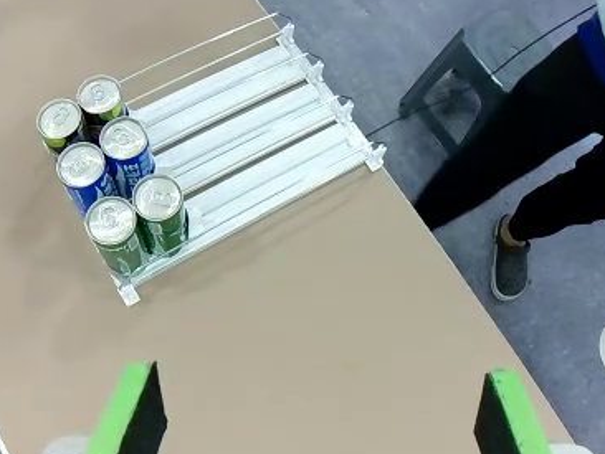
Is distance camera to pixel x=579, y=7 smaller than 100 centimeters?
No.
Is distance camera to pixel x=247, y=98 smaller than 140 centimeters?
Yes.
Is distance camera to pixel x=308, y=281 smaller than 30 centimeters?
No.
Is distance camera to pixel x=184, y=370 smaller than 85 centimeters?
Yes.
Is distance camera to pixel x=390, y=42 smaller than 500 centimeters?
Yes.
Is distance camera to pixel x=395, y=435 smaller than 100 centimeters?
Yes.
